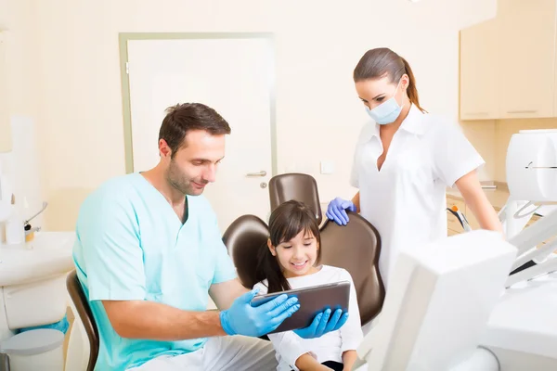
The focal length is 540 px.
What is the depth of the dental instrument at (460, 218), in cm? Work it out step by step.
Opposite edges: (450, 207), (470, 231)
True span: about 11.5 cm
Span in pixels = sqrt((470 - 450)^2 + (231 - 207)^2) = 31 px
Depth = focal length * true span / span in pixels = 540 * 11.5 / 31 = 200.3 cm
